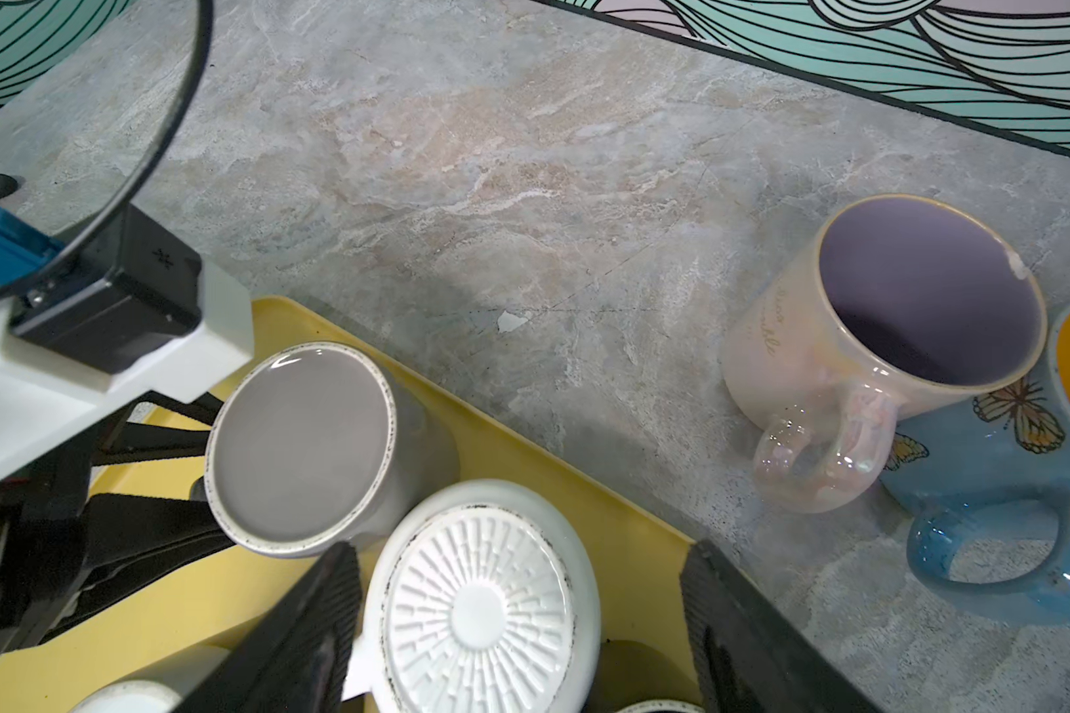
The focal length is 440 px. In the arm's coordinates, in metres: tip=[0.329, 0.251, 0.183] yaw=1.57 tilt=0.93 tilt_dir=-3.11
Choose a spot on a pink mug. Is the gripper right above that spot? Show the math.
Pink mug: pixel (891, 334)
Spot straight below the gripper: (523, 559)
Gap right in the image ≈ 0.206 m
Gap up in the image ≈ 0.102 m
Image right, in the arm's axes = (cos(yaw), sin(yaw)) = (cos(1.57), sin(1.57)) = (0.001, 1.000)
Image up, in the arm's axes = (-sin(yaw), cos(yaw)) = (-1.000, 0.001)
Move = gap right * image right + gap up * image up = 0.206 * (0.001, 1.000) + 0.102 * (-1.000, 0.001) = (-0.102, 0.206) m
Goal = tip + move = (0.329, 0.251) + (-0.102, 0.206) = (0.227, 0.457) m
Distance to move = sqrt((-0.102)^2 + 0.206^2) = 0.230 m
Lined up (within 0.02 m)? 0.230 >= 0.02, so no
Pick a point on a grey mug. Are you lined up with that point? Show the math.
Grey mug: pixel (300, 445)
Spot straight below the gripper: (523, 559)
Gap right in the image ≈ -0.086 m
Gap up in the image ≈ 0.038 m
Image right, in the arm's axes = (cos(yaw), sin(yaw)) = (cos(1.57), sin(1.57)) = (0.001, 1.000)
Image up, in the arm's axes = (-sin(yaw), cos(yaw)) = (-1.000, 0.001)
Move = gap right * image right + gap up * image up = -0.086 * (0.001, 1.000) + 0.038 * (-1.000, 0.001) = (-0.038, -0.086) m
Goal = tip + move = (0.329, 0.251) + (-0.038, -0.086) = (0.291, 0.165) m
Distance to move = sqrt((-0.038)^2 + (-0.086)^2) = 0.094 m
Lined up (within 0.02 m)? 0.094 >= 0.02, so no
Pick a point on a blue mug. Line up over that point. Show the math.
Blue mug: pixel (1028, 471)
Spot straight below the gripper: (523, 559)
Gap right in the image ≈ 0.200 m
Gap up in the image ≈ 0.027 m
Image right, in the arm's axes = (cos(yaw), sin(yaw)) = (cos(1.57), sin(1.57)) = (0.001, 1.000)
Image up, in the arm's axes = (-sin(yaw), cos(yaw)) = (-1.000, 0.001)
Move = gap right * image right + gap up * image up = 0.200 * (0.001, 1.000) + 0.027 * (-1.000, 0.001) = (-0.027, 0.200) m
Goal = tip + move = (0.329, 0.251) + (-0.027, 0.200) = (0.302, 0.451) m
Distance to move = sqrt((-0.027)^2 + 0.200^2) = 0.202 m
Already lined up (within 0.02 m)? 0.202 >= 0.02, so no
